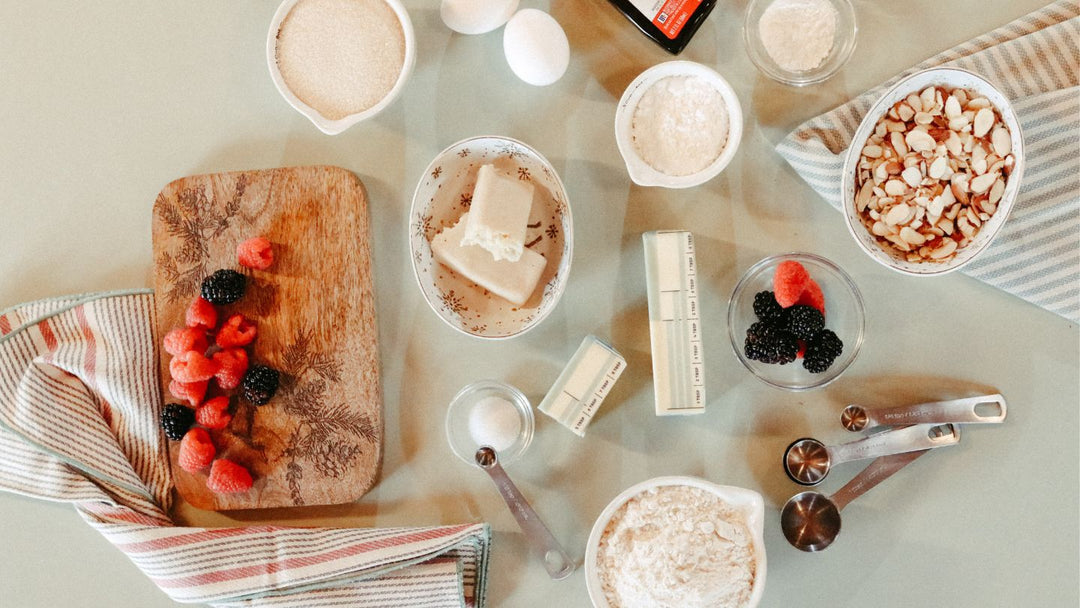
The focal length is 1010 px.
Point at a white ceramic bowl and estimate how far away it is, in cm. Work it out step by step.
Location: (868, 129)
Edge pixels: (894, 269), (966, 70)
Size in the image = sqrt((966 - 894)^2 + (269 - 70)^2) = 212 px
Real size ≈ 13.5 cm
Depth = focal length * real size / size in the image = 1010 * 13.5 / 212 = 64.3 cm
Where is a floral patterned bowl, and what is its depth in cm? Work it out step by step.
Location: (455, 202)
Edge pixels: (483, 137), (494, 338)
Size in the image = sqrt((494 - 483)^2 + (338 - 137)^2) = 201 px
Real size ≈ 13.7 cm
Depth = focal length * real size / size in the image = 1010 * 13.7 / 201 = 68.8 cm
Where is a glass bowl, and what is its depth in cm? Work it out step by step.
Location: (835, 320)
Edge pixels: (728, 319), (865, 320)
Size in the image = sqrt((865 - 728)^2 + (320 - 319)^2) = 137 px
Real size ≈ 9.4 cm
Depth = focal length * real size / size in the image = 1010 * 9.4 / 137 = 69.3 cm
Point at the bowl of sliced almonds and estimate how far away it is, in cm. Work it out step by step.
Location: (933, 172)
Edge pixels: (890, 267), (976, 75)
Size in the image = sqrt((976 - 890)^2 + (267 - 75)^2) = 210 px
Real size ≈ 13.6 cm
Depth = focal length * real size / size in the image = 1010 * 13.6 / 210 = 65.4 cm
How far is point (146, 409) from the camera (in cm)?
71.3
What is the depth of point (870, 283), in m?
0.70
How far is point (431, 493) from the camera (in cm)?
71.5
